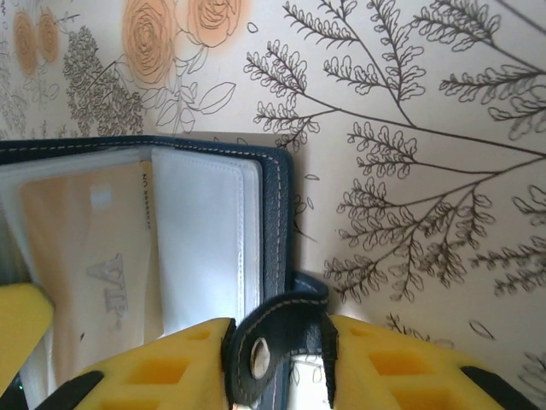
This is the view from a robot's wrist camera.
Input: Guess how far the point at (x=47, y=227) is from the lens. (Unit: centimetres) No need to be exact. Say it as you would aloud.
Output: eleven centimetres
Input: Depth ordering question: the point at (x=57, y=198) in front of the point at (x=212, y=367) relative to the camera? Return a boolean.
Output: false
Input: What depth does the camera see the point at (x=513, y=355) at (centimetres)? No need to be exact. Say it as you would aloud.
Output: eight centimetres
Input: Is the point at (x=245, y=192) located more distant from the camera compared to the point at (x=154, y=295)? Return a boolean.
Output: false
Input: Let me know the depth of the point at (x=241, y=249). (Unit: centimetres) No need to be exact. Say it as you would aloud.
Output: twelve centimetres
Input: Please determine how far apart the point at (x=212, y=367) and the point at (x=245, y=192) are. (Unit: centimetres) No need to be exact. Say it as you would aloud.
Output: six centimetres
